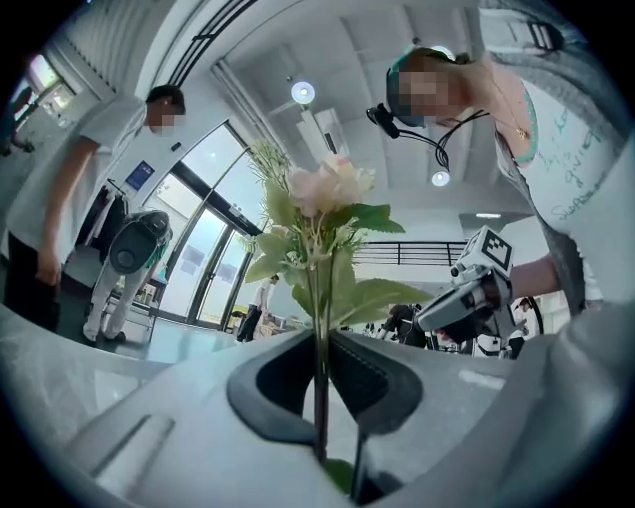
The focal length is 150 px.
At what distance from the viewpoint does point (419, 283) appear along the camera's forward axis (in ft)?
12.134

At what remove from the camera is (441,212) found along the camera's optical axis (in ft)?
13.764

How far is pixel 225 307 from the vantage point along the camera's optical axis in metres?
3.043

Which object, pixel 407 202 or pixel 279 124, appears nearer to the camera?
pixel 279 124

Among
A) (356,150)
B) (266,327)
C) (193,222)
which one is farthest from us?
(356,150)

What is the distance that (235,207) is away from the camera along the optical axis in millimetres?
3233

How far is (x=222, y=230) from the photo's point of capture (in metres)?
3.036

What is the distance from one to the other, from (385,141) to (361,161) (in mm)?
1023

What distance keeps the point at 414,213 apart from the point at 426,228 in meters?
0.722

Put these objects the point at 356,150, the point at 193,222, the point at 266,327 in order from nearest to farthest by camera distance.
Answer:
the point at 193,222 < the point at 266,327 < the point at 356,150

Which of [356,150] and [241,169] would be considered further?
[356,150]

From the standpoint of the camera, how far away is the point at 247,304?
3527mm

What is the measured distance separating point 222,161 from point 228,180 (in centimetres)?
47.1

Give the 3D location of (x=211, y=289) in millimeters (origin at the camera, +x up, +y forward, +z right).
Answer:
(-746, 2783, -2248)

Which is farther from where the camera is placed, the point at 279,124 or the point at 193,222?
the point at 279,124

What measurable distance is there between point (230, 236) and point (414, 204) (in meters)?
5.853

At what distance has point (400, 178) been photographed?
4756 mm

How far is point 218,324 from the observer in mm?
2847

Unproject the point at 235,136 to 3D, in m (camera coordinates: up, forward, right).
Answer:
(2.986, 2.999, -2.074)

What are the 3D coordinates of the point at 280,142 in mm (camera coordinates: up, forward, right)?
(2970, 3444, -984)

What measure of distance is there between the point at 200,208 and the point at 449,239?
21.421 ft

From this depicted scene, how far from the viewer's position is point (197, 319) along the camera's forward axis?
8.043 feet

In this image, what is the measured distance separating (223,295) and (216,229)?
147.6 cm
